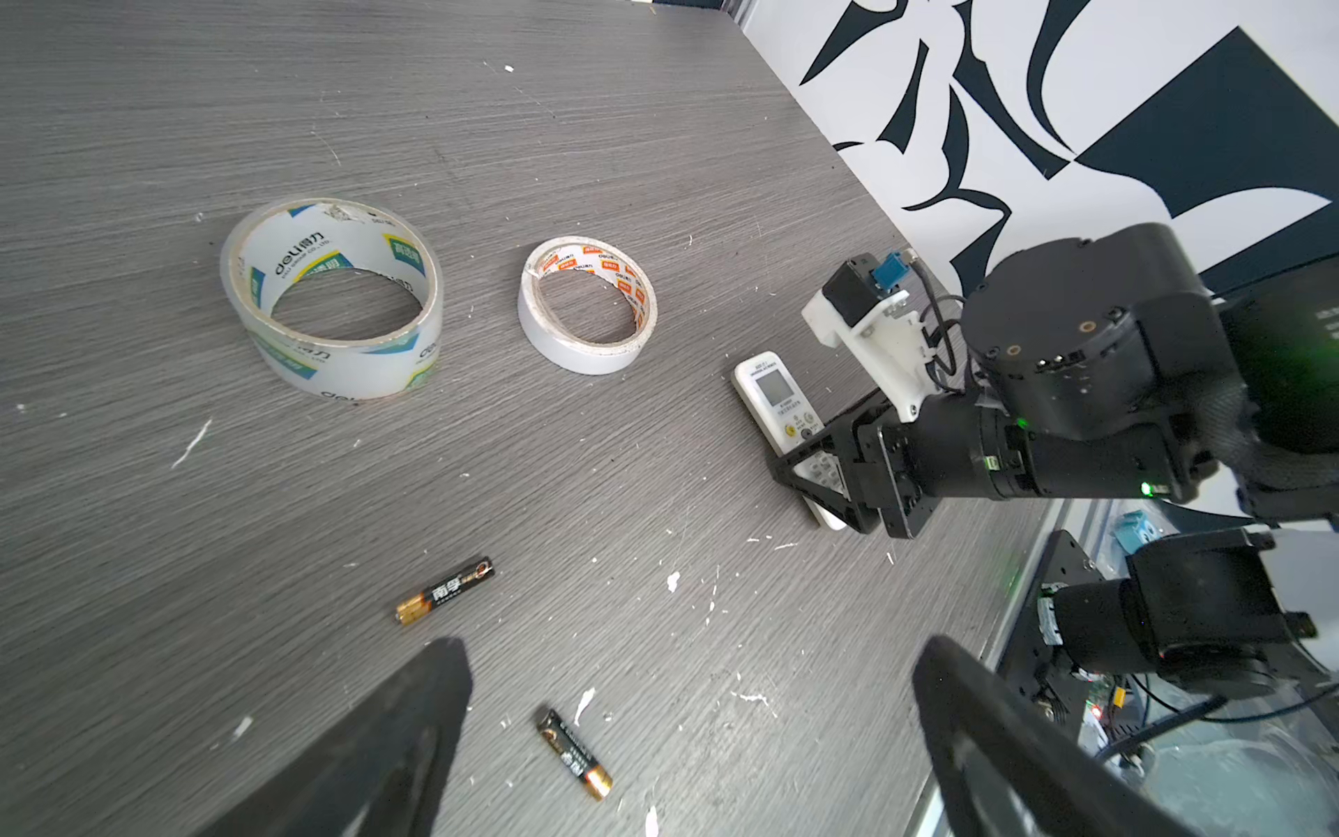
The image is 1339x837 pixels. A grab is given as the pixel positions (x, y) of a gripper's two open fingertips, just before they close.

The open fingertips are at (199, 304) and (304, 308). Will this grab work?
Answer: Yes

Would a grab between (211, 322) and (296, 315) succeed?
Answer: Yes

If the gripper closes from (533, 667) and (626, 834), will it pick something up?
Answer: Yes

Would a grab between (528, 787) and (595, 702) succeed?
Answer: Yes

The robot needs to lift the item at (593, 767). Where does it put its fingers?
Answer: [[547, 790], [597, 720]]

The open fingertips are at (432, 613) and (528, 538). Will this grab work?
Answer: No

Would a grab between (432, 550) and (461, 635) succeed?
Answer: Yes

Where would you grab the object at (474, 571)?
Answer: [[435, 560], [460, 623]]

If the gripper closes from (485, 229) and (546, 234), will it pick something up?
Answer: No

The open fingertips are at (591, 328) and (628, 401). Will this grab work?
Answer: Yes

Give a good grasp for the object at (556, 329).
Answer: [[506, 273], [554, 296]]

